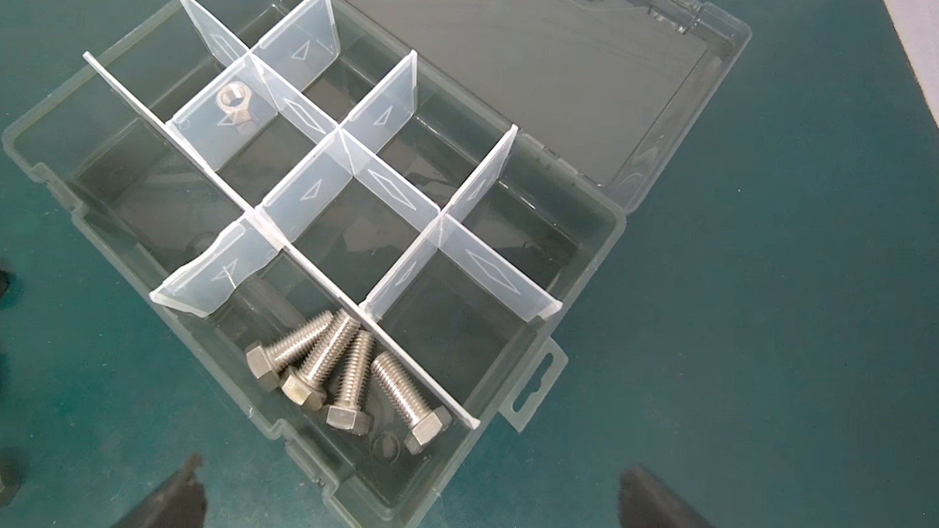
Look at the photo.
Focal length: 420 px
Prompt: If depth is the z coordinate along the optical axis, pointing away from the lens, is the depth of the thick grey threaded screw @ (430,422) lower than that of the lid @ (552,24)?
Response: yes

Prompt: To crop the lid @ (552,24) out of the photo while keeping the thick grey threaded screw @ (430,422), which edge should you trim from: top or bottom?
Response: top

